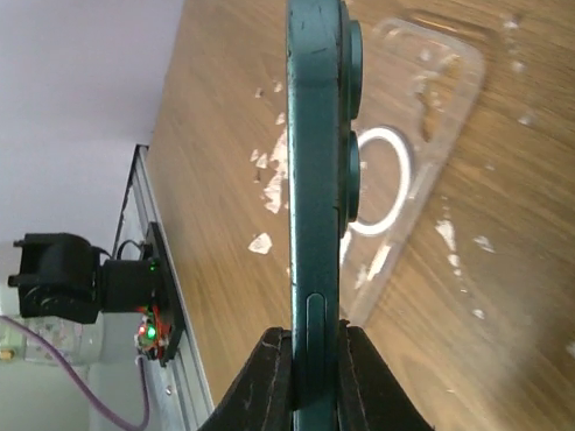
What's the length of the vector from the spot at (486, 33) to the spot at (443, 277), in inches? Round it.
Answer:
roughly 4 inches
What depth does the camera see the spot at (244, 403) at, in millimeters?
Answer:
roughly 66 millimeters
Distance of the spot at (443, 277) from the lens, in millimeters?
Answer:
roughly 187 millimeters
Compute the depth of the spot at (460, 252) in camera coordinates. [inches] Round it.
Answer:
roughly 7 inches
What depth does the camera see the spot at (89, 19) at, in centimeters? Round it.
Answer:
roughly 65 centimeters
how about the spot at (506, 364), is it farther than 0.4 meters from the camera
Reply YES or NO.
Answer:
NO
